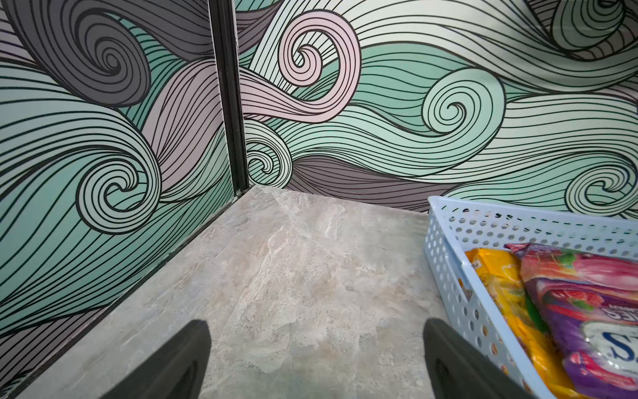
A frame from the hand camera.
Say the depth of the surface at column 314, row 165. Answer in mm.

525

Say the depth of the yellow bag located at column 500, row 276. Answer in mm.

239

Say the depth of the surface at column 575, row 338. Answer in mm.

168

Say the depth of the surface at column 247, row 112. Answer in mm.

513

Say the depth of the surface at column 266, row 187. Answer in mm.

528

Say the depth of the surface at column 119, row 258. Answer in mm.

306

